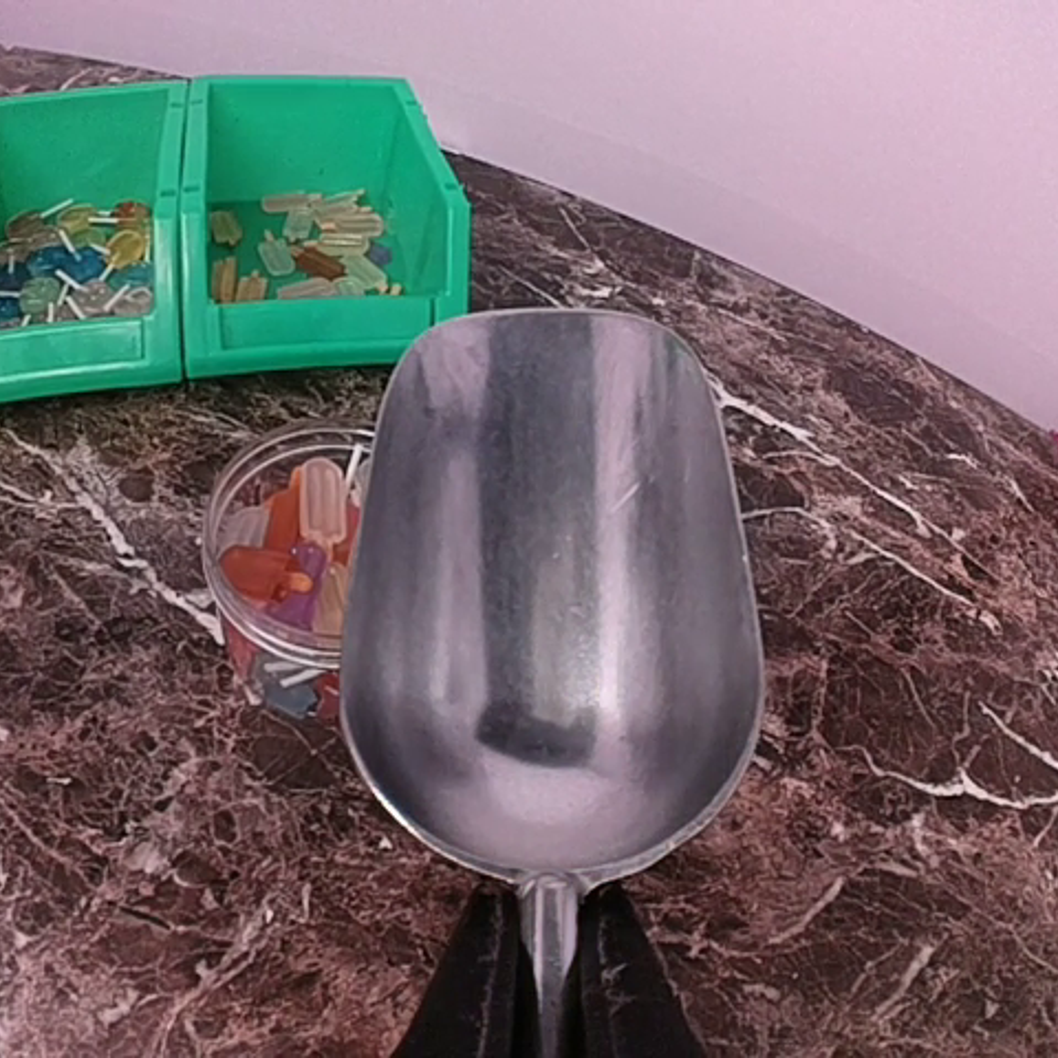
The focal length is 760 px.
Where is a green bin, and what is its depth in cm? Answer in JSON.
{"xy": [263, 133], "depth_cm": 35.0}
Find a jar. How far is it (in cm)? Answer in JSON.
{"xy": [287, 662], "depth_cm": 21.5}
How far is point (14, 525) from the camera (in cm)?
24.7
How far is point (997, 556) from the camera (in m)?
0.389
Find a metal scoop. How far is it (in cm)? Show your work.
Location: (552, 715)
Endpoints: (342, 684), (761, 684)
Apparent size = 761 - 342 = 419 px
True size ~ 5.6 cm
Distance = focal length * true size / apparent size = 760 * 5.6 / 419 = 10.2 cm
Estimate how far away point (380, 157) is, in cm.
38.4
